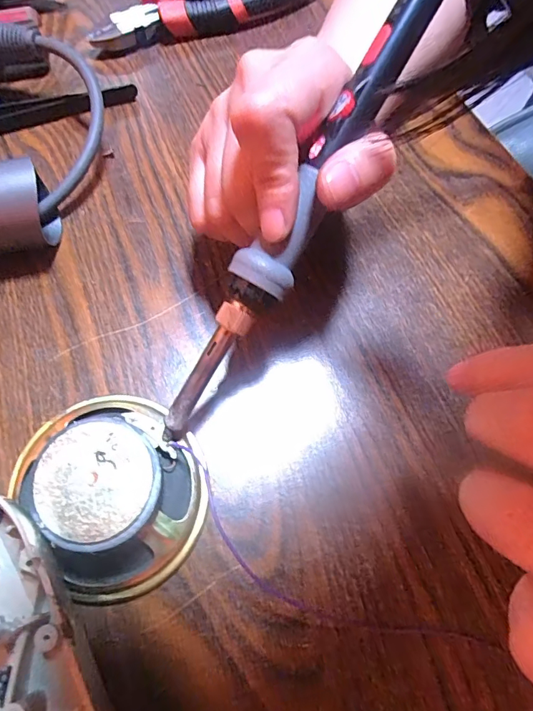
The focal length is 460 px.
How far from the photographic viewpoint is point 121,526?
0.467 ft

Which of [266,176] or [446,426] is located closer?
[266,176]

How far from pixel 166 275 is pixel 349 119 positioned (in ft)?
0.34

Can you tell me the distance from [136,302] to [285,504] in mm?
111

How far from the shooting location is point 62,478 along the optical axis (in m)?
0.15

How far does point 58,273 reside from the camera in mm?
210

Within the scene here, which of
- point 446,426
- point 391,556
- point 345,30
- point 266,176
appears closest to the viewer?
point 266,176

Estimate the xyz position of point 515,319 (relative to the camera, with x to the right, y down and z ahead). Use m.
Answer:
(0.114, -0.017, 0.221)

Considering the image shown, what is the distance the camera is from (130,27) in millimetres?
282

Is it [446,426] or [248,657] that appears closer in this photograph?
[248,657]

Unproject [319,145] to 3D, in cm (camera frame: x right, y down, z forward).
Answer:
(1.8, -7.3, 16.0)

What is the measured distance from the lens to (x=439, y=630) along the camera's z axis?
0.526 ft

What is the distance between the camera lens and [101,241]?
22.0 cm

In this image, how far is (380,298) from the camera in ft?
0.72

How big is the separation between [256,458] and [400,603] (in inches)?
2.76

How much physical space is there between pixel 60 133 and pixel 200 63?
0.342 ft

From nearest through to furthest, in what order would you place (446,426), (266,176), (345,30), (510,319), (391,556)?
(266,176) → (391,556) → (446,426) → (510,319) → (345,30)

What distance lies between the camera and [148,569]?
0.15m

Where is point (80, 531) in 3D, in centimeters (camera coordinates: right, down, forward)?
(-6.0, 5.6, 14.1)

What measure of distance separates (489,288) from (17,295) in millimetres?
223

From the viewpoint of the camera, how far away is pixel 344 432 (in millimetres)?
189

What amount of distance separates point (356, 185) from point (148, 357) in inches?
4.25
